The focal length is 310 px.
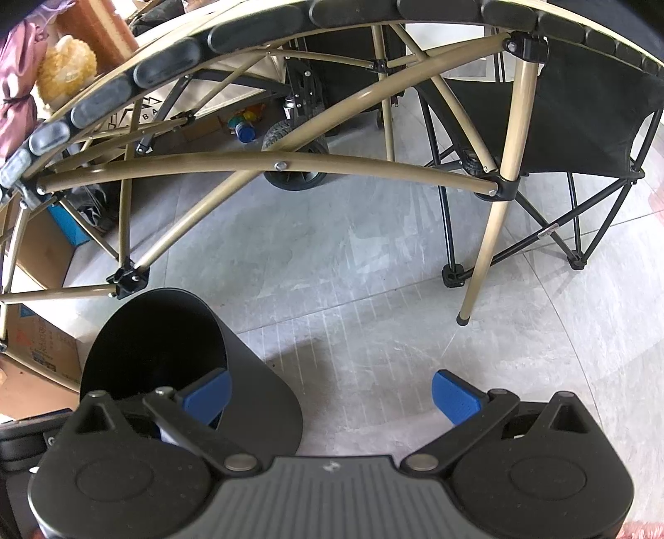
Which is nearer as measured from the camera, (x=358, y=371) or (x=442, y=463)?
(x=442, y=463)

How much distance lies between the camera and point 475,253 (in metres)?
0.583

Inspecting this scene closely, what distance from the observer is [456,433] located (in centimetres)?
6.5

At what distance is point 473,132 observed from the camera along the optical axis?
0.884ft

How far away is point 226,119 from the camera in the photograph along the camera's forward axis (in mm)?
1022

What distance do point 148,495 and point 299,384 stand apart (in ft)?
1.598

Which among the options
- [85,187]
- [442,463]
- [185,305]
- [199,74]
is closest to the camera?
[442,463]

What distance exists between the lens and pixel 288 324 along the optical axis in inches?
22.56

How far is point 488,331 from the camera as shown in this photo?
0.499 metres

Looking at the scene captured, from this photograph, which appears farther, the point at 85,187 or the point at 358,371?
the point at 85,187

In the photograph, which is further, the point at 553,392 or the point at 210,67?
the point at 210,67

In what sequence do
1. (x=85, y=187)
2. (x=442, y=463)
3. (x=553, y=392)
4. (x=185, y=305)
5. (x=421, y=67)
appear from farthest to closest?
1. (x=85, y=187)
2. (x=553, y=392)
3. (x=185, y=305)
4. (x=421, y=67)
5. (x=442, y=463)

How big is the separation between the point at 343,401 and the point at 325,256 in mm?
297

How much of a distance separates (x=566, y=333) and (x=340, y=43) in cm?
72.8

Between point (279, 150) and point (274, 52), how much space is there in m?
0.394

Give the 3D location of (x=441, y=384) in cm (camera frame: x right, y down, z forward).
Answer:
(4.4, 3.5, 11.7)

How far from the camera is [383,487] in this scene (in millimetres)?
49

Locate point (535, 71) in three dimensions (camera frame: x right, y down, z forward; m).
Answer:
(0.154, -0.174, 0.147)

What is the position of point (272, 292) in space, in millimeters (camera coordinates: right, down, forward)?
(-123, -12, 615)

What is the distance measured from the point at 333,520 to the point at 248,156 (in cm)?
20.9

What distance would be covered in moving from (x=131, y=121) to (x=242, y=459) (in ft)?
1.544

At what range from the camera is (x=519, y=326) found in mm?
490

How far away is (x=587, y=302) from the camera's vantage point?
47.8cm
